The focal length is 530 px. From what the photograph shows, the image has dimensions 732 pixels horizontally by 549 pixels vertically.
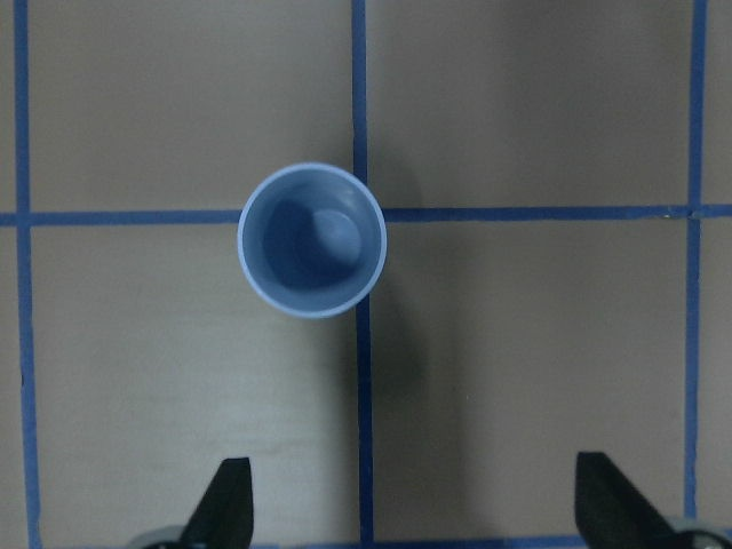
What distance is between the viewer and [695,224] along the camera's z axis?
1.194 feet

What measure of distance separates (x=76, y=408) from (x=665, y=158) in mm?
435

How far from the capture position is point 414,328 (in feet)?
1.20

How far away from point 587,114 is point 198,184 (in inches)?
10.66

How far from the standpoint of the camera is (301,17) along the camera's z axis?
0.36 m

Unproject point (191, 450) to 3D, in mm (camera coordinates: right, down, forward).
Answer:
(-121, 118, 362)

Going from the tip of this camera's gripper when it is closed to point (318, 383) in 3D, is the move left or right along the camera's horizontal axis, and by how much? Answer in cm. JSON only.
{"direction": "left", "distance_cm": 4.7}

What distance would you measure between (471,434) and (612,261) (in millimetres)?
153

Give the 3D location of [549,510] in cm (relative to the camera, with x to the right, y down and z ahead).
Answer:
(12.6, 16.3, 36.9)

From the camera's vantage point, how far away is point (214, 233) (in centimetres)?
36.5

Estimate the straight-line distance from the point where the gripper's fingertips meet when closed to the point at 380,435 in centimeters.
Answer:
21.2

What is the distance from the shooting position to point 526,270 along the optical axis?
364mm

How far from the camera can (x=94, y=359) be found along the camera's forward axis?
0.36 m

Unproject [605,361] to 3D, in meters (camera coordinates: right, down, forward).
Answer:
(0.162, 0.059, 0.364)

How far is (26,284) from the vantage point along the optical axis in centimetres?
36.0

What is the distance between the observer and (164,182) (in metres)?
0.36

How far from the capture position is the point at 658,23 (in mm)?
363

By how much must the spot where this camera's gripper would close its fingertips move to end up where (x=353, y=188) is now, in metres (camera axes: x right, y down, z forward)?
(-0.021, -0.110, 0.153)

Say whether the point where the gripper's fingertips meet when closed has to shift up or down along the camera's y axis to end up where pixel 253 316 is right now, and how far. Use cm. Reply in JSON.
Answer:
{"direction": "up", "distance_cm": 3.1}

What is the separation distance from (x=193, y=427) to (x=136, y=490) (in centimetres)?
5.9

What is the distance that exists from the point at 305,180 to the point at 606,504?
24.4 cm

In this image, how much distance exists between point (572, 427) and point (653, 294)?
10.7 centimetres
